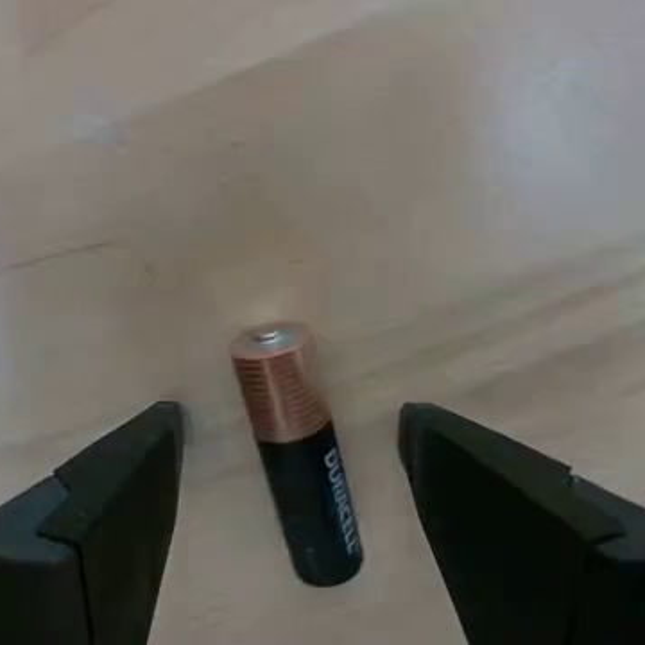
Prompt: In a straight line, how far is the copper-topped battery @ 298,455 from the fingertips, in centimeters?
Response: 1.0 centimetres.

